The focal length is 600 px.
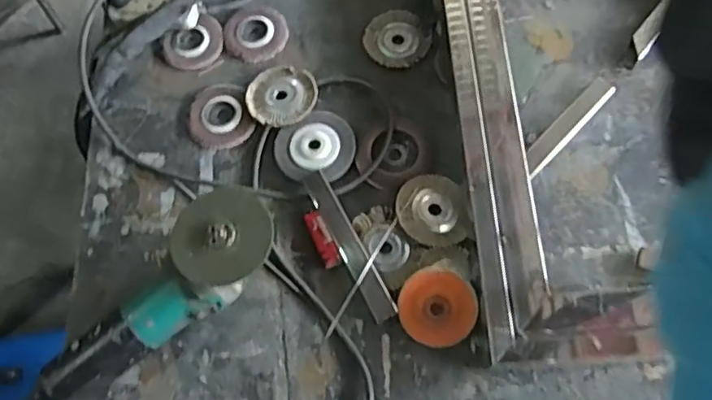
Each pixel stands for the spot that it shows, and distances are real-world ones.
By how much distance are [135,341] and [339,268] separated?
0.22 m

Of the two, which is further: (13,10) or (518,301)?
(13,10)

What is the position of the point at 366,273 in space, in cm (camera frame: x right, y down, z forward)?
(1.2, 8.1, 66.4)

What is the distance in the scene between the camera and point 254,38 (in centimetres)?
79.5

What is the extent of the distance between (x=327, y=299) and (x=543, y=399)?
0.809 feet

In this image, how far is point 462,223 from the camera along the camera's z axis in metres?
0.69

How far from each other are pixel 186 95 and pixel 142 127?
2.67 inches

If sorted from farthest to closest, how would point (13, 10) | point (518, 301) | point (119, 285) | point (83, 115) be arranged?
1. point (13, 10)
2. point (83, 115)
3. point (119, 285)
4. point (518, 301)

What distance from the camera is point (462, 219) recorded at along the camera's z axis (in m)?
0.69

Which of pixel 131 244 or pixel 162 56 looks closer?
pixel 131 244

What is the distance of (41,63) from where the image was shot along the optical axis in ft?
5.00

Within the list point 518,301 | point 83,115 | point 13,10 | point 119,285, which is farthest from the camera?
point 13,10

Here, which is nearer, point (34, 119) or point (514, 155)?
point (514, 155)

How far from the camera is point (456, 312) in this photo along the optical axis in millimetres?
632

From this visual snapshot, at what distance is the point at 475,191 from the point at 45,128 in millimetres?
1255

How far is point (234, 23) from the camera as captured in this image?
80.7 cm

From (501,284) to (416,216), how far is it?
128 millimetres

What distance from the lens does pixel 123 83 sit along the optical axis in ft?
2.60

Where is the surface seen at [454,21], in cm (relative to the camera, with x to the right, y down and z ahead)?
(11.9, -21.5, 73.0)

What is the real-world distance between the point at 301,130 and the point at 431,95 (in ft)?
0.55

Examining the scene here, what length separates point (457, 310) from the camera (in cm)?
63.2

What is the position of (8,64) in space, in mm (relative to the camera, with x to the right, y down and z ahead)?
(-874, -340, 1521)

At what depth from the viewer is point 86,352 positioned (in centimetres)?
60.0
